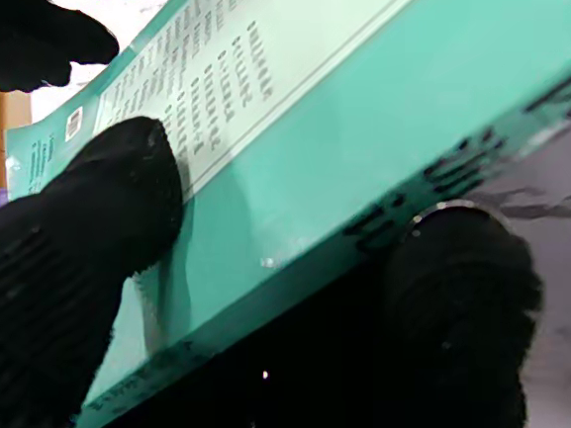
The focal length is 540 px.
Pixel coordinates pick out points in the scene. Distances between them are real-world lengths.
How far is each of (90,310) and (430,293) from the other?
0.153 feet

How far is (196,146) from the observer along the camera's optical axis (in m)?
0.119

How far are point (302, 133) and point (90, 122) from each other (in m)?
0.110

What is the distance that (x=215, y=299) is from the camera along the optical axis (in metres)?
0.091

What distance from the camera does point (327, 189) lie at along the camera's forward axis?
87 mm

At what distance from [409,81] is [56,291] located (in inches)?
2.37

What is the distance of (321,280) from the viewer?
0.289ft

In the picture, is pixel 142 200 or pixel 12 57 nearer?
pixel 142 200

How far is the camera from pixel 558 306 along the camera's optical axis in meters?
0.123

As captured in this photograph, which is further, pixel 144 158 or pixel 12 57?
pixel 12 57

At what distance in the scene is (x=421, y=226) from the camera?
8.2 centimetres

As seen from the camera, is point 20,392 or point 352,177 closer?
point 20,392

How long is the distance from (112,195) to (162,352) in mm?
31

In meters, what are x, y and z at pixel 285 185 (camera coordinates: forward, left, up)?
(0.094, 0.001, 0.005)

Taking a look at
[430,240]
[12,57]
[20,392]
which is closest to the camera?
[20,392]

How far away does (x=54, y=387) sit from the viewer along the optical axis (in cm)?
6.4

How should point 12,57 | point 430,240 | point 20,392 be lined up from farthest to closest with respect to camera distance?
point 12,57
point 430,240
point 20,392

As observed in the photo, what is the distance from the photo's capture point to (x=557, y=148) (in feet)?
0.418

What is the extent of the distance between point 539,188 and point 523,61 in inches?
2.40

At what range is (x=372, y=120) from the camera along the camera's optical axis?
0.289ft

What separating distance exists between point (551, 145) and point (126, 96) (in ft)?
0.385

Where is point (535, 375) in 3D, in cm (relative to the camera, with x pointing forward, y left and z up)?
(12.5, -5.3, -3.5)

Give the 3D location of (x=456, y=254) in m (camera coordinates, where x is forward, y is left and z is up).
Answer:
(0.077, -0.022, -0.006)
